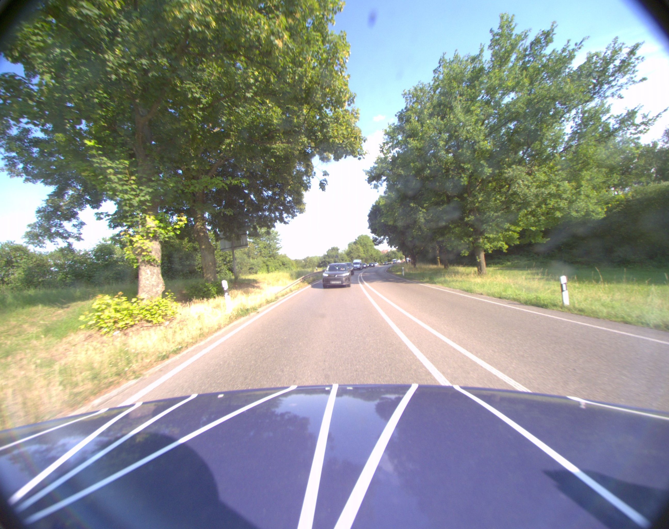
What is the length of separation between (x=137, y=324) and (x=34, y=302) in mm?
5463

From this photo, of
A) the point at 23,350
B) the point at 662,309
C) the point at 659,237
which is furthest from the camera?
the point at 659,237

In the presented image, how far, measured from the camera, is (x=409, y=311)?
7895 millimetres

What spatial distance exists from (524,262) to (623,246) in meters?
10.8

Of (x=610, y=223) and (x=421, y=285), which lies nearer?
(x=421, y=285)

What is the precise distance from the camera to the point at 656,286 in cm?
1378

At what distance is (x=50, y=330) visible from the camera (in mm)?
5644

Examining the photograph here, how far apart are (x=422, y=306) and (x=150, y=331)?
26.5 feet

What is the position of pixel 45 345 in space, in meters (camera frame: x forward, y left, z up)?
(5.37, 6.64, -1.79)

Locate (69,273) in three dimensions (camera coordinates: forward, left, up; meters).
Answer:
(15.75, 17.84, -0.42)

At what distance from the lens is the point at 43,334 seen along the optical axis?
5.57m

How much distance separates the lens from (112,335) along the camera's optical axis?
4.85m

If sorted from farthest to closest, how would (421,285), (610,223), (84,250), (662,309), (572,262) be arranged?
(572,262) → (610,223) → (84,250) → (421,285) → (662,309)

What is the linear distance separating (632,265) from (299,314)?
29.5m

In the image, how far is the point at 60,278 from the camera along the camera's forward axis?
1552 centimetres

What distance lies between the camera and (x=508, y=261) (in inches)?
1457

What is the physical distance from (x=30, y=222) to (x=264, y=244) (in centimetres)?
3063

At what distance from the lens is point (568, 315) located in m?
6.68

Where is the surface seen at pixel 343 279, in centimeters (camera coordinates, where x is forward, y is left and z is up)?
(1557, -51, -78)

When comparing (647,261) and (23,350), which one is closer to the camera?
(23,350)

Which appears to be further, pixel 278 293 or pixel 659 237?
pixel 659 237

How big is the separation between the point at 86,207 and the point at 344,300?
37.7 feet

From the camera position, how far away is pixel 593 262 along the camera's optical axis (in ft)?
86.0
